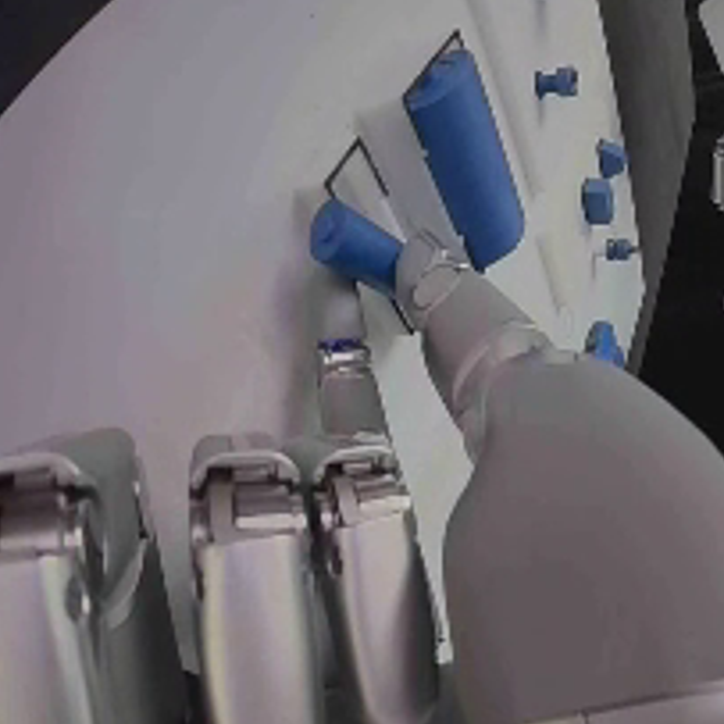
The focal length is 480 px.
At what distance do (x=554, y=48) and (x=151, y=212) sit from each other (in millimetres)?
225

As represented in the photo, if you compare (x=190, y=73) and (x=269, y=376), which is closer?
(x=190, y=73)

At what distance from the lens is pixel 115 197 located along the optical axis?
107mm

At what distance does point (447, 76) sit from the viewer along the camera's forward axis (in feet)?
0.474

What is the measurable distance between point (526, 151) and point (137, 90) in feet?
0.594

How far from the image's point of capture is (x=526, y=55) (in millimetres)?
211

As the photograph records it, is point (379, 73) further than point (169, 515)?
Yes

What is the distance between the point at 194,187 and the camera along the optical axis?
4.74 inches

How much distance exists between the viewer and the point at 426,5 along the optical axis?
166 millimetres

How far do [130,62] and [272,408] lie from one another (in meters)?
0.086

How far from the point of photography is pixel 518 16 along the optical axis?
0.204 meters

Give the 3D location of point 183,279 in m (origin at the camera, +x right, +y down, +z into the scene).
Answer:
(-0.047, -0.017, 0.122)

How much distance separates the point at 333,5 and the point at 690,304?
2.987 ft

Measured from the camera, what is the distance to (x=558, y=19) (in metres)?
0.232

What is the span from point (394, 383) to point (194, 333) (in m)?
0.080

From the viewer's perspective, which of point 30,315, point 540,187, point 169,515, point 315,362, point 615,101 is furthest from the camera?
point 615,101

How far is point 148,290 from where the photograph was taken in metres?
0.116

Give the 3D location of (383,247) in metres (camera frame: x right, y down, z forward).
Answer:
(0.006, -0.027, 0.139)

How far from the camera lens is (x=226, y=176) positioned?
0.126 meters

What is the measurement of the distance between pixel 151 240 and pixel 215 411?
4.1 centimetres

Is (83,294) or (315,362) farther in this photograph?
(315,362)

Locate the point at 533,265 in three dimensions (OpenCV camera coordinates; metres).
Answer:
(0.091, -0.042, 0.244)

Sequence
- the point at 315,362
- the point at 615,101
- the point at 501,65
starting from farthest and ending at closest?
the point at 615,101 > the point at 501,65 > the point at 315,362
